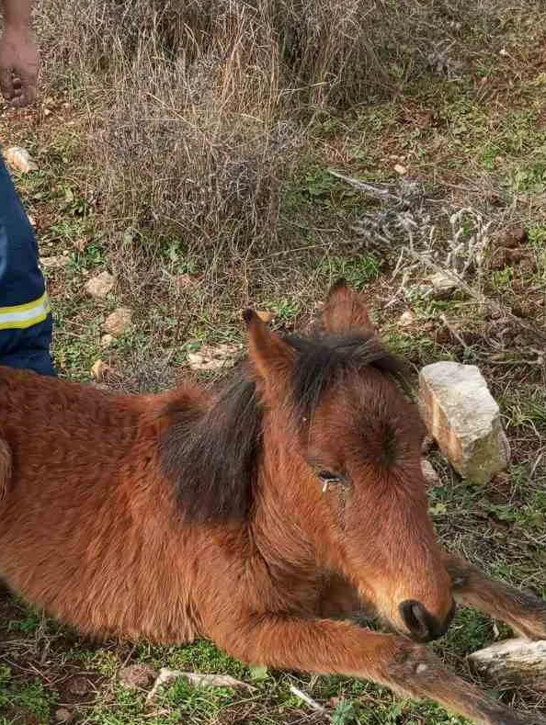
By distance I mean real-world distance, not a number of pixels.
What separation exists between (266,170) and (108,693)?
2.95 m

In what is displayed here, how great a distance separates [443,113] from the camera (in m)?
6.58

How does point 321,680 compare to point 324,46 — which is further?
point 324,46

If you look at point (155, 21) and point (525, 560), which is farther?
point (155, 21)

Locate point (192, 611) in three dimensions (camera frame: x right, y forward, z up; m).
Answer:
(-0.26, 3.42, -0.81)

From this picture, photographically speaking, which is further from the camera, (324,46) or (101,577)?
(324,46)

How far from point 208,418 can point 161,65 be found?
3.41 metres

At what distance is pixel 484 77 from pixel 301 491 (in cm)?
457

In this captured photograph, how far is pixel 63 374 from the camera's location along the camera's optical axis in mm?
4748

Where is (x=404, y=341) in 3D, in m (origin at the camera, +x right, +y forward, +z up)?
(0.58, 4.89, 0.09)

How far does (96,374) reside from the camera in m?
4.74

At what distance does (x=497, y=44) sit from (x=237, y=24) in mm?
1837

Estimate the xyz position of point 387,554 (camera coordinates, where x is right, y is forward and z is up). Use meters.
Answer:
(0.29, 2.76, -0.50)

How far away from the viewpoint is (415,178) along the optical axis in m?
5.99

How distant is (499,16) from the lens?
723cm

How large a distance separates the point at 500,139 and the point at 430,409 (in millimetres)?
2639

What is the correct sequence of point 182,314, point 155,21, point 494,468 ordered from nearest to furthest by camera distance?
point 494,468 → point 182,314 → point 155,21

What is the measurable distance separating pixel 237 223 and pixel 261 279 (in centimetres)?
32

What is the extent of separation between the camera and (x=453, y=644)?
11.3ft

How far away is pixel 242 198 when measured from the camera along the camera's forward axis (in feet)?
17.6

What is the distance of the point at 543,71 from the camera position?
6.92 metres

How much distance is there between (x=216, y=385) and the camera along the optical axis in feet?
11.6

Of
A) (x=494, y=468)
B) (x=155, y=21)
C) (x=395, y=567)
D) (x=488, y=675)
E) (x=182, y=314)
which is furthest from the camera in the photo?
(x=155, y=21)
